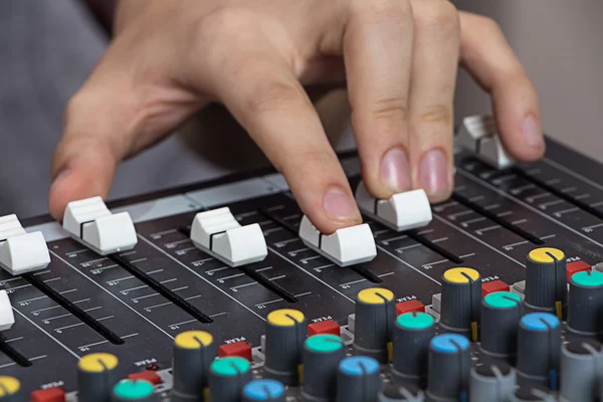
<question>Would the plastic fader cap at (341, 243) make it through a 20 mm-wide passage?</question>
<answer>yep</answer>
<question>Would the black knob at (539, 350) make it through a 20 mm-wide passage?</question>
<answer>yep</answer>
<question>Report the longest visible dimension of the knob cap at (284, 345). Give it in millimetres.</question>
<answer>17 mm</answer>
<question>Give an estimate of the distance between the fader slider at (396, 208) and the plastic fader cap at (341, 243). Give it in millimetres.</question>
<answer>31 mm</answer>
<question>Which lies at the greater depth: the black knob at (539, 350) or the fader slider at (396, 208)?</question>
<answer>the fader slider</answer>
<question>How wide must the gripper open to fit around the fader slider at (396, 208) (millimetres)?</question>
<answer>10 mm</answer>
<question>Range to the plastic fader cap at (341, 243) (millimetres)?</question>
<answer>428 mm</answer>
